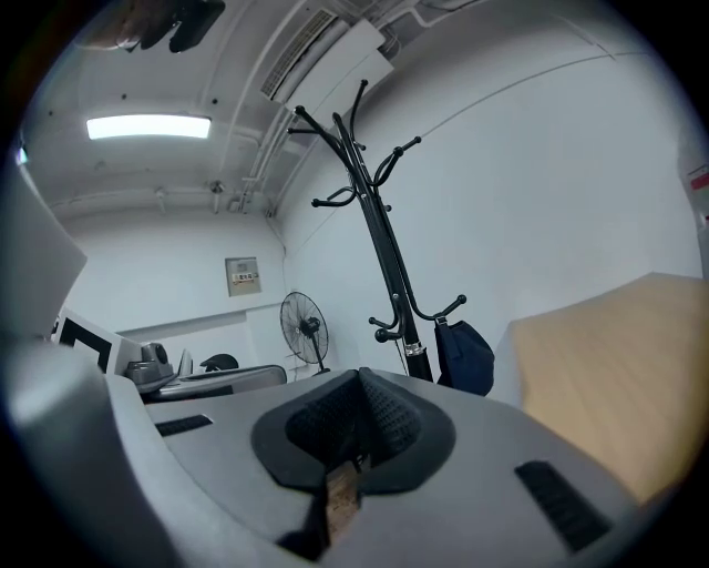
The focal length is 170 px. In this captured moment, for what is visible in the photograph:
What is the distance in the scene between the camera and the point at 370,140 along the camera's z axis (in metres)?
1.484

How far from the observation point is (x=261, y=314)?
2.382m

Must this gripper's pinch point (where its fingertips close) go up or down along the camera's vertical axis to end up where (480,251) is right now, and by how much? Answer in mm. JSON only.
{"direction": "up", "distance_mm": 270}

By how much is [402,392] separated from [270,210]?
11.476 feet

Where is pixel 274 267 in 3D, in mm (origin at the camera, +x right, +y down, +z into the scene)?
(-1371, -259, 2695)

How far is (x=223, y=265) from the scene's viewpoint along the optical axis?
214.6cm

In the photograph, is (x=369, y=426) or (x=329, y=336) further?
(x=329, y=336)

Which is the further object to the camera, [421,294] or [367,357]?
[367,357]

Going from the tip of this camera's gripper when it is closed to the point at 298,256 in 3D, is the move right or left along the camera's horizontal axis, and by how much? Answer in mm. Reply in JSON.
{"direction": "left", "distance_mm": 871}

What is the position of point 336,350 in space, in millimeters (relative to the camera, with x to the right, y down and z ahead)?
(-241, 865, 2086)

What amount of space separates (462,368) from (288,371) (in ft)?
8.865

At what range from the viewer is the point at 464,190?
3.286ft

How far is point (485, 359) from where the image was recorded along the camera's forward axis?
0.316 m

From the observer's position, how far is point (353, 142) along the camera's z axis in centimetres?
45.1

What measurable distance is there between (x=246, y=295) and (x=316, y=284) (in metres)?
1.124

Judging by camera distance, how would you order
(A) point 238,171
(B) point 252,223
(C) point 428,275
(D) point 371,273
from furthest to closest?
(B) point 252,223 → (A) point 238,171 → (D) point 371,273 → (C) point 428,275

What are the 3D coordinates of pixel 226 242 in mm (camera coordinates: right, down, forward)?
(-2035, -647, 2256)

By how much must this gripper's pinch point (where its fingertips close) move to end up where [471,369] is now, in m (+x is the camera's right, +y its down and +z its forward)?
(0.267, 0.141, 0.201)

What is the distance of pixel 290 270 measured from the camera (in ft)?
8.945

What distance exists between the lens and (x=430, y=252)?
1224mm

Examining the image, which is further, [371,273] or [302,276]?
[302,276]

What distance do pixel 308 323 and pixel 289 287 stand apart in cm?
111.5

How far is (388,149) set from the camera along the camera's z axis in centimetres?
136.7

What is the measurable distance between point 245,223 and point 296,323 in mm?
2006

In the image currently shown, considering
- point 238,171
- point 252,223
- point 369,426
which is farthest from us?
point 252,223

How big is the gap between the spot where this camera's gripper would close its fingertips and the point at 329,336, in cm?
217.1

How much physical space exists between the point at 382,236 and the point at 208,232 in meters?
2.962
